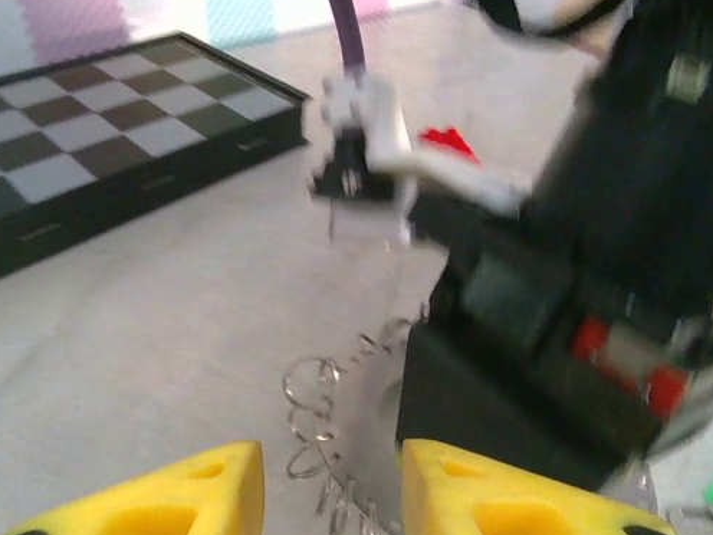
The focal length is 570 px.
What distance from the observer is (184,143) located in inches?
14.54

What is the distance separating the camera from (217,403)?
0.270m

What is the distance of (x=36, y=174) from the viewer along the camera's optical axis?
1.083 feet

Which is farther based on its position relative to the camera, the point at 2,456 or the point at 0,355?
the point at 0,355

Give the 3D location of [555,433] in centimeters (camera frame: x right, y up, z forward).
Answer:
(4.4, -3.7, 12.7)

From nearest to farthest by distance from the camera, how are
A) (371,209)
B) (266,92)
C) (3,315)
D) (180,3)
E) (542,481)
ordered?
(542,481), (371,209), (3,315), (266,92), (180,3)

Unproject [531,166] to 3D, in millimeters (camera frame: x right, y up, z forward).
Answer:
(141, 82, 462)

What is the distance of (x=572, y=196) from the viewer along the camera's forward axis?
0.423ft

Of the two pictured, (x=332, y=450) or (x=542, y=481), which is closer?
(x=542, y=481)

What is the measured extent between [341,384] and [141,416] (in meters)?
0.097

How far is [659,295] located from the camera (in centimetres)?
11.7

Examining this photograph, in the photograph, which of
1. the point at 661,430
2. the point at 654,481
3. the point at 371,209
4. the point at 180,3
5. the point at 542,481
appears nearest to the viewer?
the point at 542,481

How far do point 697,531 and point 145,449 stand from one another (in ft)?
0.784

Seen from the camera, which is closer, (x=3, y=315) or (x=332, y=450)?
(x=332, y=450)

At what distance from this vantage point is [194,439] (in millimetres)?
254

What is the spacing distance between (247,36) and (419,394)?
57.8cm

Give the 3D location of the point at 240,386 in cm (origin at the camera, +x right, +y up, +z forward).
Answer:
(-5.8, -5.9, 27.9)

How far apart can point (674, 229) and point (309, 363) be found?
8.12 inches

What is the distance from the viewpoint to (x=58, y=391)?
26.6cm

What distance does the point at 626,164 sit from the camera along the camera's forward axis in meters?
0.120

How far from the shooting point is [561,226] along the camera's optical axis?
0.130m

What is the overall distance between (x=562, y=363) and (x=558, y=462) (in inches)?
1.08

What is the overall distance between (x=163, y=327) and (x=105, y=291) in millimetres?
47
